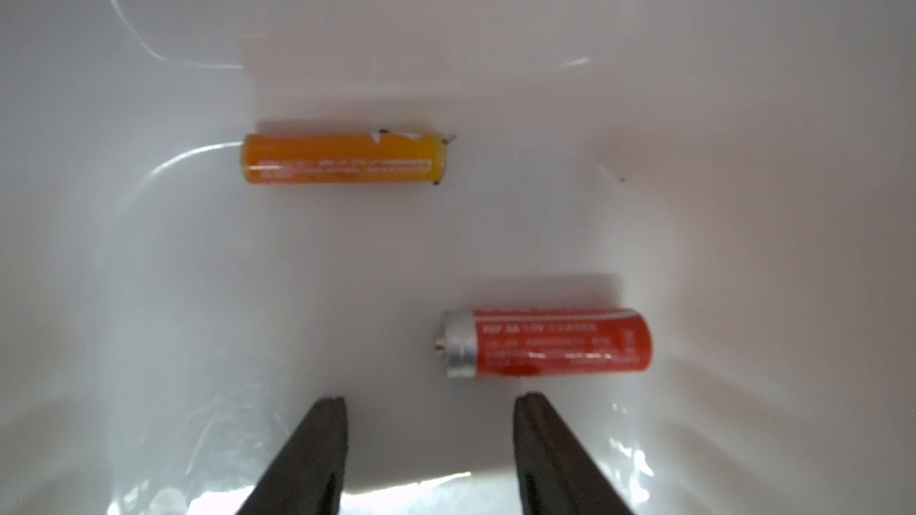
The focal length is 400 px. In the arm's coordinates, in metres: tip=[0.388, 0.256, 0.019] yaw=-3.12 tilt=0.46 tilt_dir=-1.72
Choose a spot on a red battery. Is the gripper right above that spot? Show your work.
Red battery: at (544, 343)
Spot straight below the gripper: (427, 418)
Gap right in the image ≈ 0.026 m
Gap up in the image ≈ 0.019 m
Image right, in the arm's axes = (cos(yaw), sin(yaw)) = (cos(-3.12), sin(-3.12)) = (-1.000, -0.022)
Image up, in the arm's axes = (-sin(yaw), cos(yaw)) = (0.022, -1.000)
Move = gap right * image right + gap up * image up = 0.026 * (-1.000, -0.022) + 0.019 * (0.022, -1.000) = (-0.026, -0.020) m
Goal = tip + move = (0.388, 0.256) + (-0.026, -0.020) = (0.362, 0.236) m
Length of the move = sqrt((-0.026)^2 + (-0.020)^2) = 0.033 m
Lined up (within 0.02 m)? 0.033 >= 0.02, so no
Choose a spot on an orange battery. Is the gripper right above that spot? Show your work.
Orange battery: at (341, 160)
Spot straight below the gripper: (427, 418)
Gap right in the image ≈ -0.020 m
Gap up in the image ≈ 0.058 m
Image right, in the arm's axes = (cos(yaw), sin(yaw)) = (cos(-3.12), sin(-3.12)) = (-1.000, -0.022)
Image up, in the arm's axes = (-sin(yaw), cos(yaw)) = (0.022, -1.000)
Move = gap right * image right + gap up * image up = -0.020 * (-1.000, -0.022) + 0.058 * (0.022, -1.000) = (0.021, -0.058) m
Goal = tip + move = (0.388, 0.256) + (0.021, -0.058) = (0.409, 0.198) m
Length of the move = sqrt(0.021^2 + (-0.058)^2) = 0.062 m
Lined up (within 0.02 m)? 0.062 >= 0.02, so no
